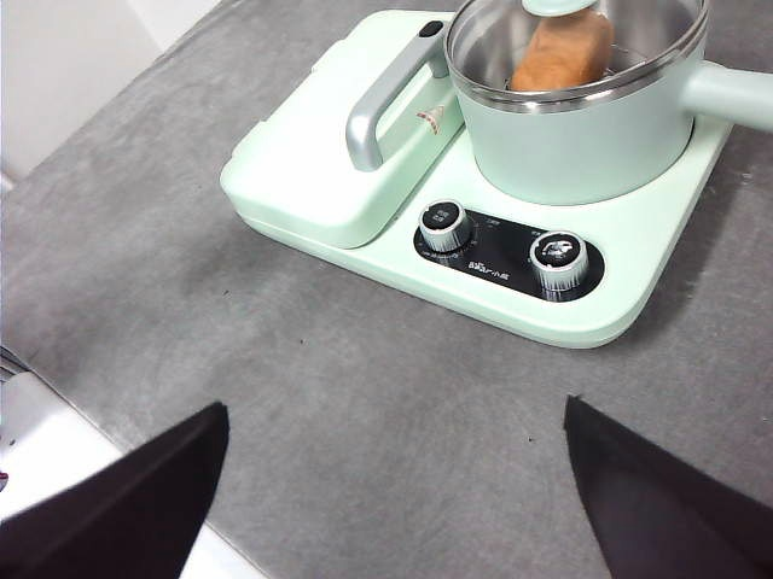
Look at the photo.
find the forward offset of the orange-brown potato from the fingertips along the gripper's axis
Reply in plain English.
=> About 27 centimetres along the axis.
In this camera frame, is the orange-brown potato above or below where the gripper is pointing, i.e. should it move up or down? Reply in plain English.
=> Up, toward the orange-brown potato.
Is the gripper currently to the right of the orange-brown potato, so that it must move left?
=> no
